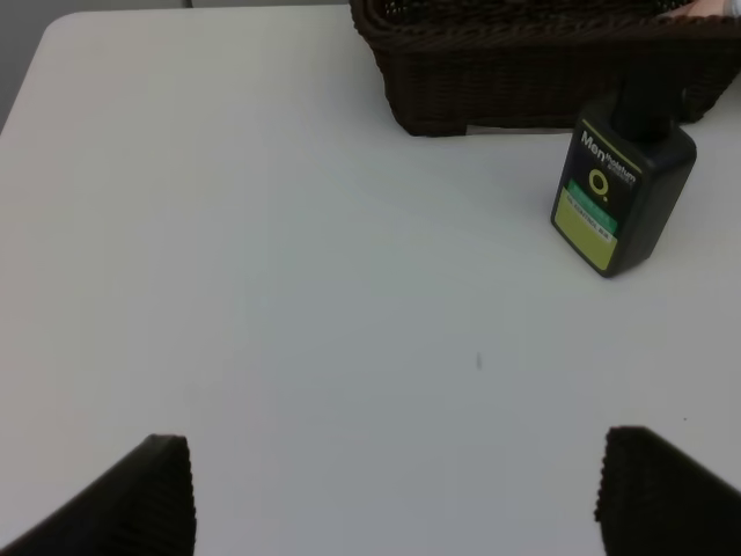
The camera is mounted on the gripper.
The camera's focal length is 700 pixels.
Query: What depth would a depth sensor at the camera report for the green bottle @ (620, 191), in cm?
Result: 38.4
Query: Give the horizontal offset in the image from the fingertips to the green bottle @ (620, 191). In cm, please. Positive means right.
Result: +13.0
